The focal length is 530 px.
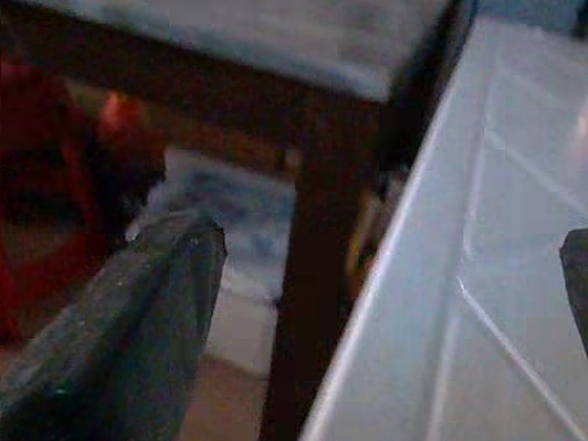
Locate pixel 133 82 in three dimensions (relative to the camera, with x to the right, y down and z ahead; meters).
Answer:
(-0.145, -0.126, 0.493)

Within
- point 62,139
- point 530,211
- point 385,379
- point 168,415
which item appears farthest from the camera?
point 62,139

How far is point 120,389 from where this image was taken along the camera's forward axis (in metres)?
0.065

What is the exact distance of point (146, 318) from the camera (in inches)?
2.78

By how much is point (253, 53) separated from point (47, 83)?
25.06 inches

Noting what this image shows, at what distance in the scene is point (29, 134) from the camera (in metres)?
0.900

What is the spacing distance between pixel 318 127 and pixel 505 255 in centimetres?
24.3

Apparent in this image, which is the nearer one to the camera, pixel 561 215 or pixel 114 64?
pixel 561 215

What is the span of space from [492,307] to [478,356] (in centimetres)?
2.8

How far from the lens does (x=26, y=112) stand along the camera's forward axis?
2.899 feet

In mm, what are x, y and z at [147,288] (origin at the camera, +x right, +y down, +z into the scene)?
(-19, 9, 73)

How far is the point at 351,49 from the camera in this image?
1.353 feet

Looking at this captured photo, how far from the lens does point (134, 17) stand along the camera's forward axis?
16.84 inches

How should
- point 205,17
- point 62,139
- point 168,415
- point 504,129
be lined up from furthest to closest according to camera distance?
point 62,139 > point 205,17 > point 504,129 > point 168,415

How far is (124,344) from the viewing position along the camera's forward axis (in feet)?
0.215

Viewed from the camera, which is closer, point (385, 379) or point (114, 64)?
point (385, 379)

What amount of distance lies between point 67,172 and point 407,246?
100.4 cm

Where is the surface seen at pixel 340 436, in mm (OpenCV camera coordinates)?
(13, 58, 142)

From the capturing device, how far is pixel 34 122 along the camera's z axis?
89.8cm

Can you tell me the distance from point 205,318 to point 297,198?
1.305ft

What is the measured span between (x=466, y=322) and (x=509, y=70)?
32.9 centimetres

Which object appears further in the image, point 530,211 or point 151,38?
point 151,38

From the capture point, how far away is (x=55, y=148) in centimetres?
109.0
